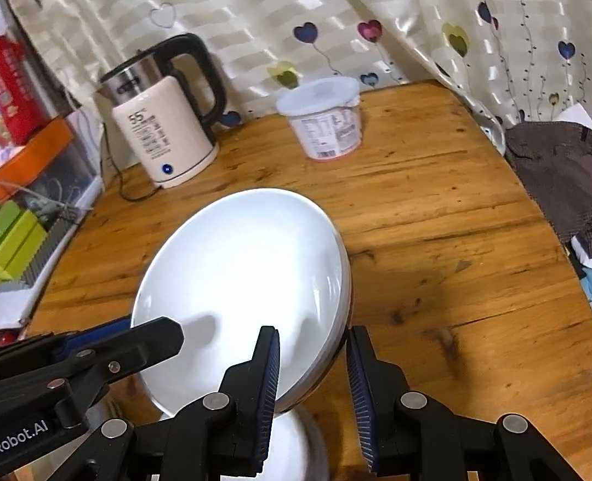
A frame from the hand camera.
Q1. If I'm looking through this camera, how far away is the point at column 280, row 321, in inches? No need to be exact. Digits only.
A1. 7

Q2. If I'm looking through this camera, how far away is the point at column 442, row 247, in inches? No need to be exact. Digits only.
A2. 12

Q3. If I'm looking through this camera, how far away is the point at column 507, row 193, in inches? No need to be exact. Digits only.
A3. 12

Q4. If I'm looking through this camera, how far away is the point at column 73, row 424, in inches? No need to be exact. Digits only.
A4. 3

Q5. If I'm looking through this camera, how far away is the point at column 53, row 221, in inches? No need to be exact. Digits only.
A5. 25

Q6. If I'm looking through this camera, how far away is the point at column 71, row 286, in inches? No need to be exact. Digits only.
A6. 19

